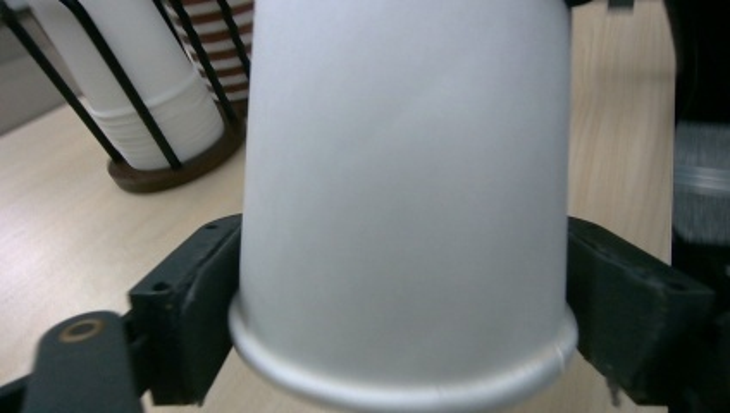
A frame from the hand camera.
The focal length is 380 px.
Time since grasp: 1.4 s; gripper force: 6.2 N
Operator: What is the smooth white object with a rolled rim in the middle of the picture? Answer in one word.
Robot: Cup
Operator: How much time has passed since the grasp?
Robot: It has been 1.4 s since the grasp.
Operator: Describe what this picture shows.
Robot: A black gripper holds an upside-down white cup above a light wooden surface, with more stacked cups in a black wire holder behind it.
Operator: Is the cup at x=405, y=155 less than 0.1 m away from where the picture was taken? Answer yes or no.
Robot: Yes.
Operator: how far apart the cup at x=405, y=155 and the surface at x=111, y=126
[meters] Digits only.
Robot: 0.264
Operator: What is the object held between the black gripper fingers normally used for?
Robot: Holding drinks
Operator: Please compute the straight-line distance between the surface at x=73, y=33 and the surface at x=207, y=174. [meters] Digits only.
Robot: 0.108
